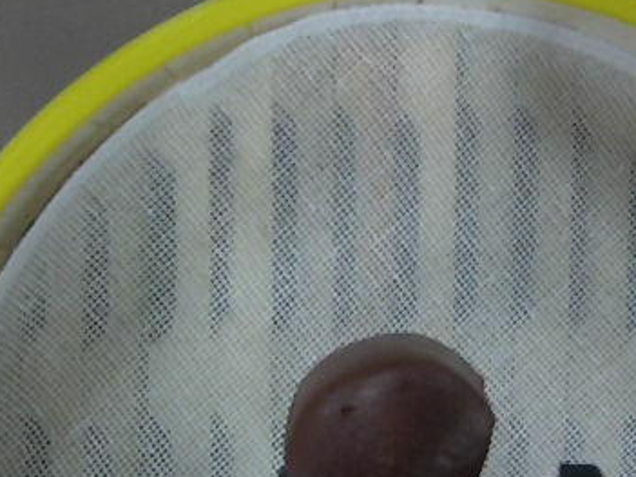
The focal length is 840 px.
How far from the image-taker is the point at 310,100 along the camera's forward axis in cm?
18.5

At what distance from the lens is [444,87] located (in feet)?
0.616

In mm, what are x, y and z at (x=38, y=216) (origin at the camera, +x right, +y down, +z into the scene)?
(-55, -4, 171)

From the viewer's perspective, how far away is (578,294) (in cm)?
19.5

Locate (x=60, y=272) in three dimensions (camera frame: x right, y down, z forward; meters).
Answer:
(-0.054, 0.007, 0.180)

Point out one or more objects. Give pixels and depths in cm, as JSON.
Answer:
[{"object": "dark reddish-brown bun", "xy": [390, 438], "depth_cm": 13.5}]

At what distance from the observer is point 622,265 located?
0.637 feet

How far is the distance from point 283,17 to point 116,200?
54 millimetres

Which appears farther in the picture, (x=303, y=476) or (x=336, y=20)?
(x=336, y=20)

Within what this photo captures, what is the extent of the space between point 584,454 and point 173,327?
10.1 cm

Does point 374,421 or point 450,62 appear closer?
point 374,421

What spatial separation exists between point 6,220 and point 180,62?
1.72 inches

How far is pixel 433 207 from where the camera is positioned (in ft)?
0.628

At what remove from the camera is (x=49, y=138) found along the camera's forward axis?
0.502 ft

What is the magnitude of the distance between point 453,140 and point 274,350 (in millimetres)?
63

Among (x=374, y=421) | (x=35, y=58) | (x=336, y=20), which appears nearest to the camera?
(x=374, y=421)

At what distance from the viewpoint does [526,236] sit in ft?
0.633

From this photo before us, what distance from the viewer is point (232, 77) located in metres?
0.178
